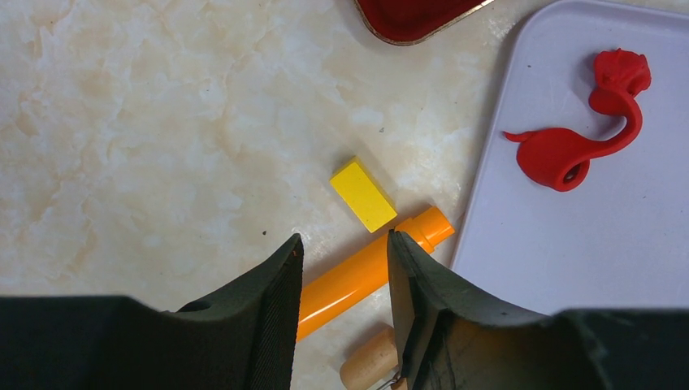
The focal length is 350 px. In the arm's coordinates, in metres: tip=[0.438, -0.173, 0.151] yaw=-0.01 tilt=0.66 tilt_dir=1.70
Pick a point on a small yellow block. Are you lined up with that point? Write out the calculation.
Small yellow block: at (362, 194)
Where the gripper would land if it went straight down: (366, 191)
Error right in the picture ≈ -0.002 m
Error up in the picture ≈ -0.002 m
Picture right, in the arm's axes = (cos(yaw), sin(yaw)) = (cos(-0.01), sin(-0.01)) = (1.000, -0.010)
Picture up, in the arm's axes = (-sin(yaw), cos(yaw)) = (0.010, 1.000)
Move = error right * picture right + error up * picture up = -0.002 * (1.000, -0.010) + (-0.002) * (0.010, 1.000) = (-0.002, -0.002) m
Target = tip + move = (0.438, -0.173) + (-0.002, -0.002) = (0.436, -0.175) m
Distance to move = sqrt((-0.002)^2 + (-0.002)^2) = 0.003 m
Lined up (within 0.02 m)? 0.003 < 0.02, so yes
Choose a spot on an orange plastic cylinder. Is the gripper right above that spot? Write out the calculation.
Orange plastic cylinder: at (350, 282)
Where the gripper would land if it went straight down: (366, 191)
Error right in the picture ≈ -0.010 m
Error up in the picture ≈ -0.069 m
Picture right, in the arm's axes = (cos(yaw), sin(yaw)) = (cos(-0.01), sin(-0.01)) = (1.000, -0.010)
Picture up, in the arm's axes = (-sin(yaw), cos(yaw)) = (0.010, 1.000)
Move = error right * picture right + error up * picture up = -0.010 * (1.000, -0.010) + (-0.069) * (0.010, 1.000) = (-0.011, -0.069) m
Target = tip + move = (0.438, -0.173) + (-0.011, -0.069) = (0.427, -0.242) m
Distance to move = sqrt((-0.011)^2 + (-0.069)^2) = 0.070 m
Lined up (within 0.02 m)? 0.070 >= 0.02, so no
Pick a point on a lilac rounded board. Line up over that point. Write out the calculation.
Lilac rounded board: at (580, 248)
Where the gripper would land if it went straight down: (366, 191)
Error right in the picture ≈ 0.167 m
Error up in the picture ≈ -0.048 m
Picture right, in the arm's axes = (cos(yaw), sin(yaw)) = (cos(-0.01), sin(-0.01)) = (1.000, -0.010)
Picture up, in the arm's axes = (-sin(yaw), cos(yaw)) = (0.010, 1.000)
Move = error right * picture right + error up * picture up = 0.167 * (1.000, -0.010) + (-0.048) * (0.010, 1.000) = (0.167, -0.050) m
Target = tip + move = (0.438, -0.173) + (0.167, -0.050) = (0.605, -0.223) m
Distance to move = sqrt(0.167^2 + (-0.050)^2) = 0.174 m
Lined up to begin with (within 0.02 m)? 0.174 >= 0.02, so no
